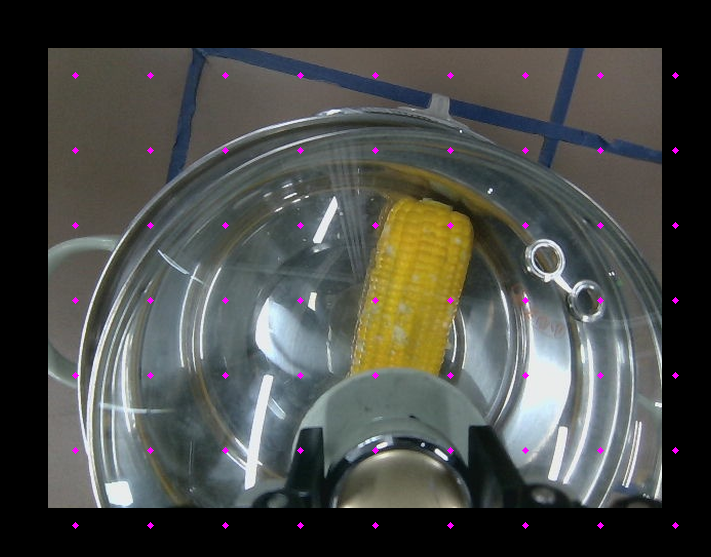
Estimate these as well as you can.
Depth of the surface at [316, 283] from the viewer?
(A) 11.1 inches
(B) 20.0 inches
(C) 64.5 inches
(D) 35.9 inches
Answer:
A
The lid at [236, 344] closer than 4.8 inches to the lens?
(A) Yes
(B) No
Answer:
B
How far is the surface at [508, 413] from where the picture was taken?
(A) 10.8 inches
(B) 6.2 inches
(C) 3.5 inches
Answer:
A
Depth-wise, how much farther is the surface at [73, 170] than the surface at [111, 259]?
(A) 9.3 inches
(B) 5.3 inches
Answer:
B
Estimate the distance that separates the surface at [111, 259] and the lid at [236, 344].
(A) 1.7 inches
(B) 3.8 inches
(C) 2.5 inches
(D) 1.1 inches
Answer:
B
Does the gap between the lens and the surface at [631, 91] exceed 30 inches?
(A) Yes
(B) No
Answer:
B
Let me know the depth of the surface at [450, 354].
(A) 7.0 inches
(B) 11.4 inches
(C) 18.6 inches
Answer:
B
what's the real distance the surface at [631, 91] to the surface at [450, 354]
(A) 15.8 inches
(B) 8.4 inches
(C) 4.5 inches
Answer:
B
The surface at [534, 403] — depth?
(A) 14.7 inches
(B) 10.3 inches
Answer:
B
